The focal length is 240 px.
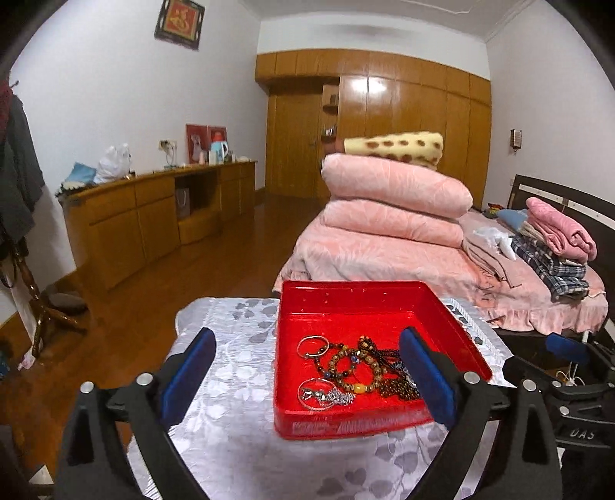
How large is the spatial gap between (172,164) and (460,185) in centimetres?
230.9

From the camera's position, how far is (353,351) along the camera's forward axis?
30.1 centimetres

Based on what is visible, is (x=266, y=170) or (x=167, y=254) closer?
(x=167, y=254)

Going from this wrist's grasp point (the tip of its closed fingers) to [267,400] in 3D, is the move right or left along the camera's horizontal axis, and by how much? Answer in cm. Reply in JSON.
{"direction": "left", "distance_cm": 4.7}

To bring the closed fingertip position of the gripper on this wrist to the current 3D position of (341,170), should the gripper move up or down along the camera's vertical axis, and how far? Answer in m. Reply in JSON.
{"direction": "up", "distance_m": 0.393}

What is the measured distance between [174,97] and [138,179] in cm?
118.6

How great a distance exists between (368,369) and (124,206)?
59.35 inches

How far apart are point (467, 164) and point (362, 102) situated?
1713mm

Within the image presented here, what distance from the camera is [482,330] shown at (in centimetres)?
34.8

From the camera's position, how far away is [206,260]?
1585mm

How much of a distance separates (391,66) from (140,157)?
3.26 metres

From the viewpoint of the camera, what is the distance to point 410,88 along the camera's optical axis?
2.36m

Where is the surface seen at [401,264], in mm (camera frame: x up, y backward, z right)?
(-6, -761, 320)

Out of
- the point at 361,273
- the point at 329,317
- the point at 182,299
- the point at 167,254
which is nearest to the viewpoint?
the point at 329,317

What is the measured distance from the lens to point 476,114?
221.4cm

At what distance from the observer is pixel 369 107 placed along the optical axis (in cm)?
263.3

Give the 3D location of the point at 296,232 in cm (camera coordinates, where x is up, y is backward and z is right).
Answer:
(27.8, -223.1, -10.7)

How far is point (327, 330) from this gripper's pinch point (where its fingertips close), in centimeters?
24.5

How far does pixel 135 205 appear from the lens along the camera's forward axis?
1169mm

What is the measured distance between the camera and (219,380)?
0.838 feet

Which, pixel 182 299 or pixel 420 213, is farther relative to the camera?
pixel 182 299

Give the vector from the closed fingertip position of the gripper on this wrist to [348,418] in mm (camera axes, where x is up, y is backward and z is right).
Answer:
(-102, -43, 36)

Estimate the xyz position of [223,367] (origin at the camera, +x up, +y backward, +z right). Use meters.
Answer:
(-0.139, -0.275, -0.110)

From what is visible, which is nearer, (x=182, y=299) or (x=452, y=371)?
(x=452, y=371)

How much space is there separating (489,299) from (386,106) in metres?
2.96

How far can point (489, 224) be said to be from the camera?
148.3 centimetres

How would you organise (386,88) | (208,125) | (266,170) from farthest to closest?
1. (266,170)
2. (386,88)
3. (208,125)
